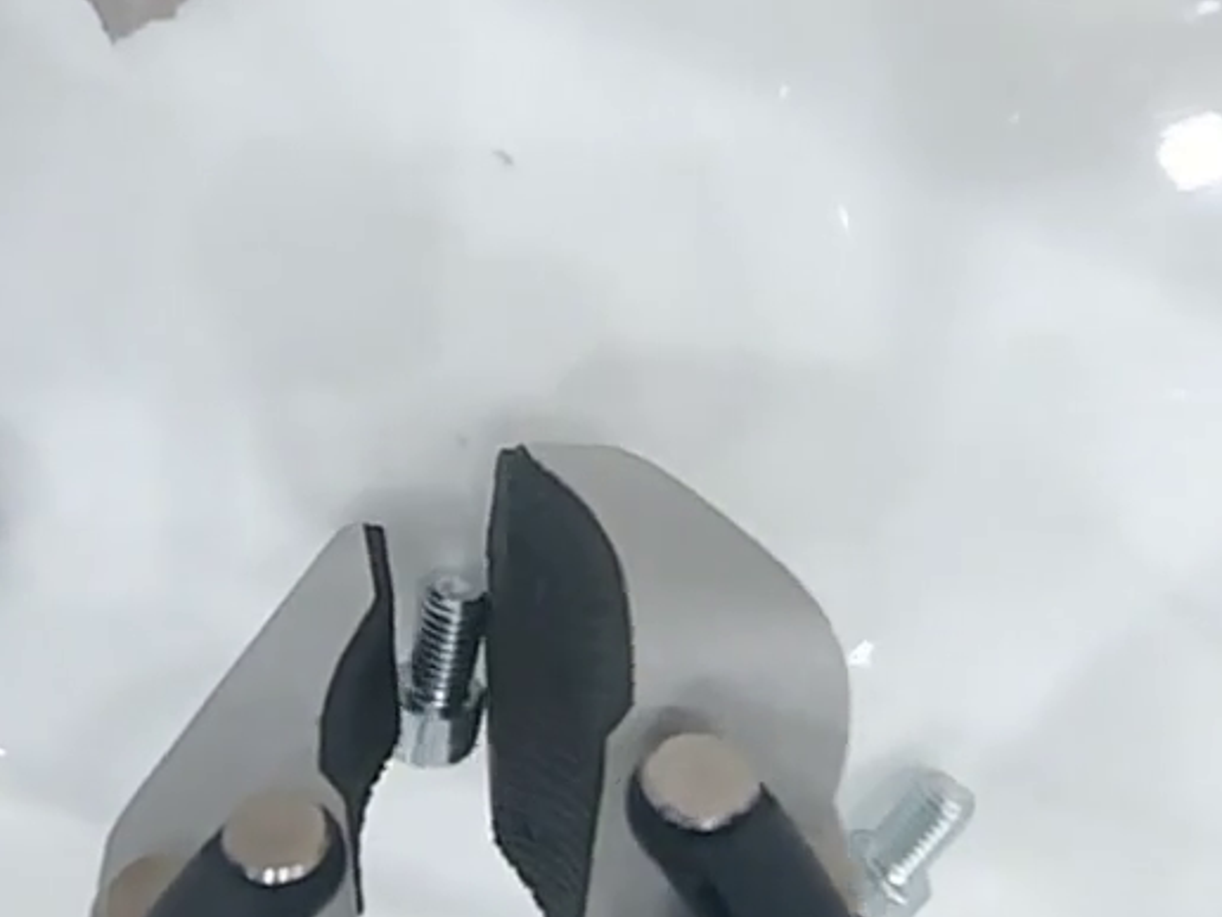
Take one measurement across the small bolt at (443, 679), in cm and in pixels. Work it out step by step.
Physical size ≈ 2.4 cm
Endpoints: (440, 767), (447, 568)
Size in the image = sqrt((447 - 440)^2 + (767 - 568)^2) = 199 px
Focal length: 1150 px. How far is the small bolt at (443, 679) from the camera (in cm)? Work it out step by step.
Distance = focal length * physical size / size in the image = 1150 * 2.4 / 199 = 13.9 cm
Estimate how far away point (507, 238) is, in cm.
11.2
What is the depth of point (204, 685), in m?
0.152
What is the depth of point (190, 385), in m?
0.123
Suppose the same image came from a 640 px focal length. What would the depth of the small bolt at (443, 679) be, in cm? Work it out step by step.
Distance = focal length * physical size / size in the image = 640 * 2.4 / 199 = 7.7 cm
